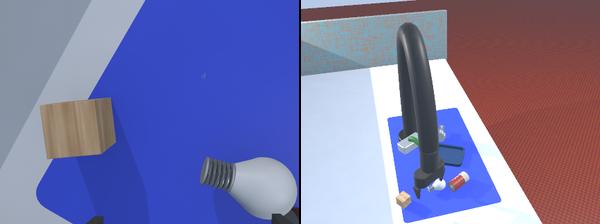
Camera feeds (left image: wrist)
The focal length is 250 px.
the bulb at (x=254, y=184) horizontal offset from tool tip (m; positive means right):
0.036
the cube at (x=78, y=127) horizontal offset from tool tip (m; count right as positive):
-0.059
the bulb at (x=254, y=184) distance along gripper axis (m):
0.013
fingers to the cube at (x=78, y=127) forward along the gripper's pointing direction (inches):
0.6
